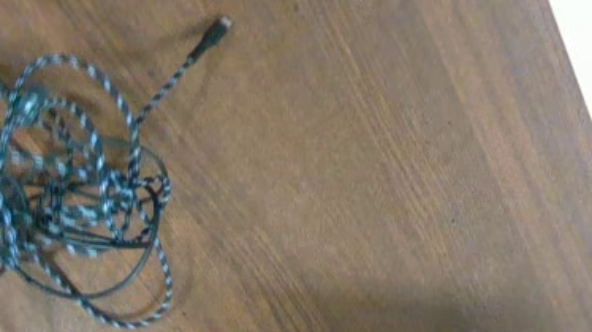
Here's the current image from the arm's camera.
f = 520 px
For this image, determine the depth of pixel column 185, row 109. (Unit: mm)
Relative to the camera, pixel column 185, row 109 sits at a depth of 394 millimetres.
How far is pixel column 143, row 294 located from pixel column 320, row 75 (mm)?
Taking depth into account, pixel column 143, row 294 and pixel column 320, row 75 are 234 millimetres apart.
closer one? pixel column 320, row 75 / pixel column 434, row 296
Of the two, pixel column 320, row 75 and pixel column 434, row 296, the one nearest the camera is pixel column 320, row 75.
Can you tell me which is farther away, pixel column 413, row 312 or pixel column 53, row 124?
Looking at pixel column 413, row 312 and pixel column 53, row 124, the one further back is pixel column 413, row 312.
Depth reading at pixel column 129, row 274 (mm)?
Pixel column 129, row 274 lies at roughly 376 millimetres from the camera.
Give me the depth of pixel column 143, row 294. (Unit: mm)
The z-distance from the camera to pixel column 143, row 294 is 382 millimetres.
